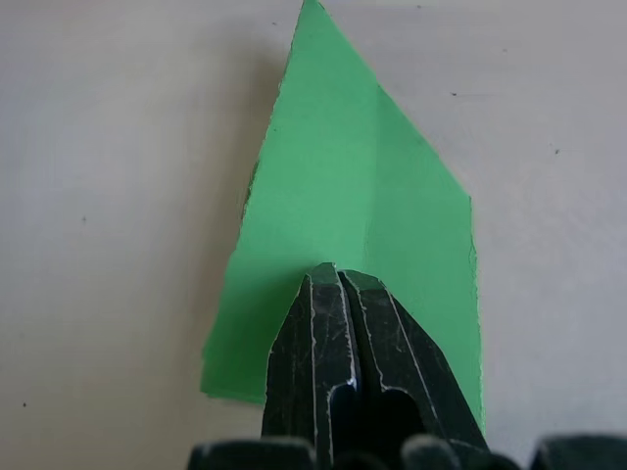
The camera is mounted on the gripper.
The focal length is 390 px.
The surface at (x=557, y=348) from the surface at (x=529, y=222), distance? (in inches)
1.6in
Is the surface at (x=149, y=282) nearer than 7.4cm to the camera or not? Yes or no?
No
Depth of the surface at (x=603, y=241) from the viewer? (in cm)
12.1cm
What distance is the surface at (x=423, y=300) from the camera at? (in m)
0.108m
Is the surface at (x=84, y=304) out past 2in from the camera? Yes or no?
Yes
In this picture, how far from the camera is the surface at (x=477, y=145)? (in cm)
13.8cm
